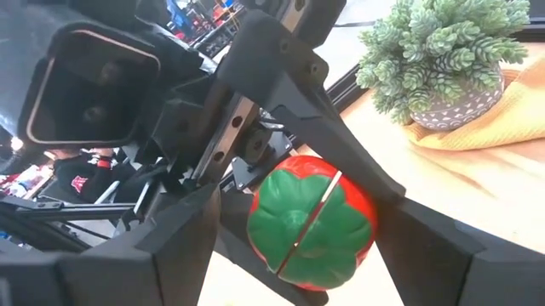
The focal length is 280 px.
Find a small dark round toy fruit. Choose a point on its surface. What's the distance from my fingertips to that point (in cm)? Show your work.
Where the fingertips would meet: at (298, 197), depth ≈ 10.9 cm
Small dark round toy fruit: at (311, 228), depth ≈ 8.1 cm
Ahead = object depth - fingertip depth = 8.1 - 10.9 = -2.8 cm
Right of the fingertips ≈ 0.1 cm
Down from the fingertips ≈ 0.4 cm
Straight-line distance = sqrt(ahead^2 + right^2 + down^2) = sqrt((-2.8)^2 + 0.1^2 + 0.4^2) = 2.8 cm
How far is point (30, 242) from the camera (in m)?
0.442
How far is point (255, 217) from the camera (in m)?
0.090
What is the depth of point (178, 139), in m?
0.125
